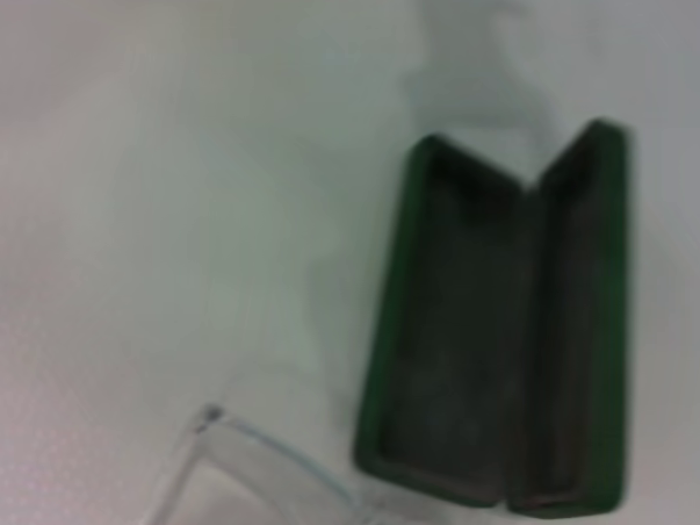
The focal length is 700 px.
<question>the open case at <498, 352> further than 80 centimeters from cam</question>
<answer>No</answer>
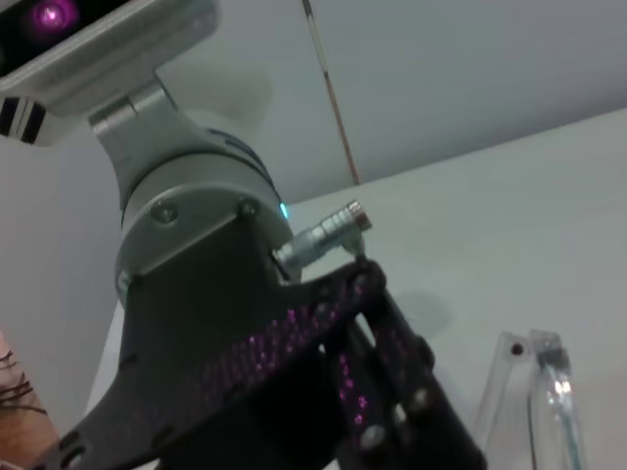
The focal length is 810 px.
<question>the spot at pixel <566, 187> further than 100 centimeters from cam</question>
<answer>No</answer>
